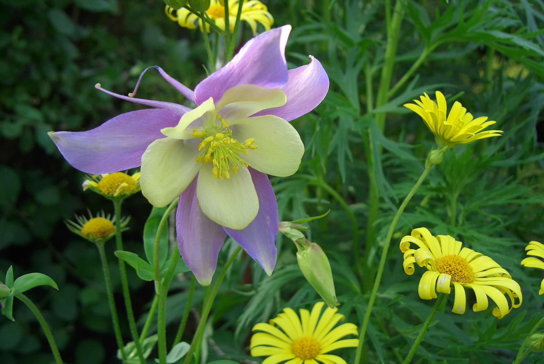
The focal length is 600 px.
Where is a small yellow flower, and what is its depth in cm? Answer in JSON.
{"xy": [458, 272], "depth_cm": 16.3}
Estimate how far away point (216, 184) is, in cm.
16.6
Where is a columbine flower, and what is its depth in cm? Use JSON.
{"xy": [198, 134], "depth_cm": 15.8}
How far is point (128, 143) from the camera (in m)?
0.15
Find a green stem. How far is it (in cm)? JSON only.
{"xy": [111, 301], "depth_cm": 18.9}
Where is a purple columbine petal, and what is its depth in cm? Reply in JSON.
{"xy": [115, 141], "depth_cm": 15.2}
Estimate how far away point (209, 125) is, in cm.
16.8
